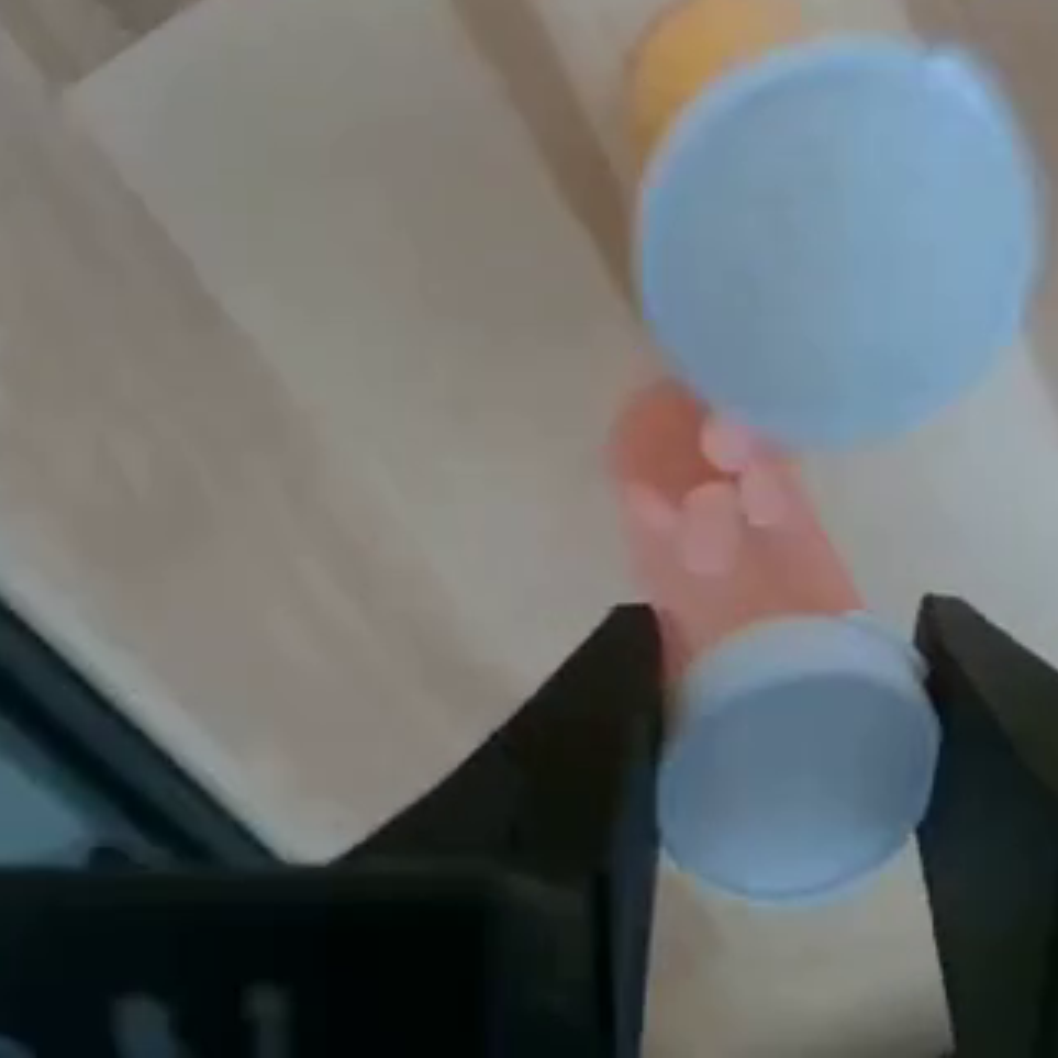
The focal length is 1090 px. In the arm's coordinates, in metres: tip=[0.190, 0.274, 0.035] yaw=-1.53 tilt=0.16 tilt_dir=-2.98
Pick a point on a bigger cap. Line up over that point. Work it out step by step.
Bigger cap: pixel (838, 202)
Where the gripper would land: (753, 652)
Offset right in the image ≈ 0.001 m
Offset up in the image ≈ 0.051 m
Image right, in the arm's axes = (cos(yaw), sin(yaw)) = (cos(-1.53), sin(-1.53)) = (0.041, -0.999)
Image up, in the arm's axes = (-sin(yaw), cos(yaw)) = (0.999, 0.041)
Move = offset right × image right + offset up × image up = 0.001 × (0.041, -0.999) + 0.051 × (0.999, 0.041) = (0.051, 0.001) m
New position = tip + move = (0.190, 0.274) + (0.051, 0.001) = (0.241, 0.275) m
Length of the move = √(0.051² + 0.001²) = 0.051 m
Lined up already (within 0.02 m)? 0.051 ≥ 0.02, so no
